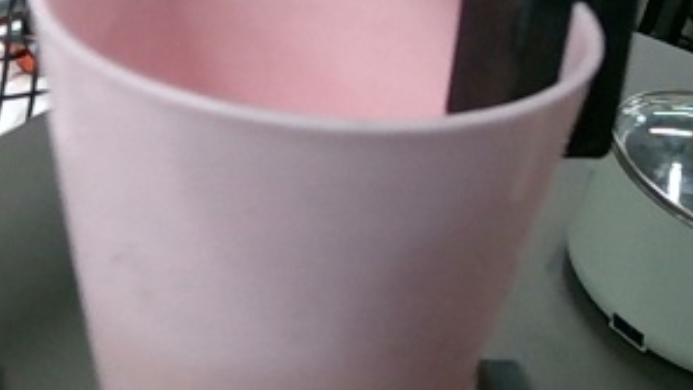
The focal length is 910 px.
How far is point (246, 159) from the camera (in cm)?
10.6
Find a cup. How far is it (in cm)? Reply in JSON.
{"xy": [295, 262], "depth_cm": 11.4}
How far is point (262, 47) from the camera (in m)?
0.179
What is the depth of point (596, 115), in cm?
15.2
